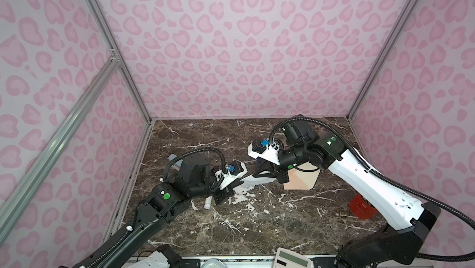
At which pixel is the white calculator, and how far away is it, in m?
(288, 267), 0.732 m
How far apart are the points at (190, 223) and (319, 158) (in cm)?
61.4
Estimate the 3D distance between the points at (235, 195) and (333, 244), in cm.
42.2
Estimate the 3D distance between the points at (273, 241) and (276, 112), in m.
0.707
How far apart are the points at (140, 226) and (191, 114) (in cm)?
87.1
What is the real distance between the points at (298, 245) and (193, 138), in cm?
70.7
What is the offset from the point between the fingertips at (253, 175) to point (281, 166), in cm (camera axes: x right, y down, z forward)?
7.3, -3.7, -7.2
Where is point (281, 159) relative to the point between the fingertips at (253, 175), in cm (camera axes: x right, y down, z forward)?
7.2, -5.7, -7.3
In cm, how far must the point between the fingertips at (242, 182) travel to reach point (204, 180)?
15.0
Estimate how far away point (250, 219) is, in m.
0.865
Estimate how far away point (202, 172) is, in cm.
53.3
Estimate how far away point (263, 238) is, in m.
0.820
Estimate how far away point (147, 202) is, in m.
0.484
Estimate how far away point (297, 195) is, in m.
0.931
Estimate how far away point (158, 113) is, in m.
1.256
